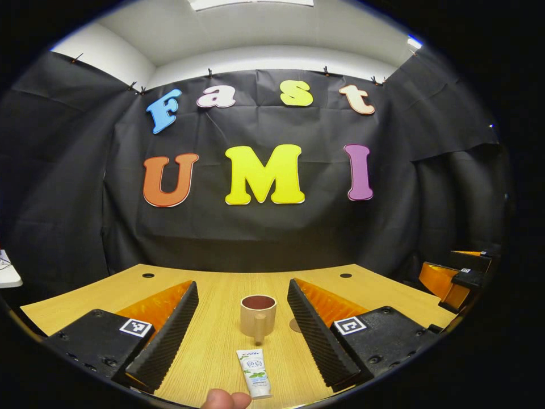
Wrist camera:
Range to the spot at <236, 242>? Tell me briefly.
Answer:
I'd estimate 75 cm.
The spot at <109, 280> to the spot at <317, 234>, how far? Tell me briefly.
Answer:
Around 88 cm.
Measure the spot at <217, 217> to the spot at <233, 310>, straight line. Tell me briefly.
Answer:
roughly 46 cm
How far is the spot at <217, 217> from me, looking through this camera? Tell me briefly.
Answer:
Around 76 cm.
Depth reading at the spot at <109, 280>? Tell me briefly.
Answer:
39 cm, roughly.
Give the depth of the spot at <317, 234> relative to the camera. Tell me briefly.
Answer:
I'd say 79 cm.
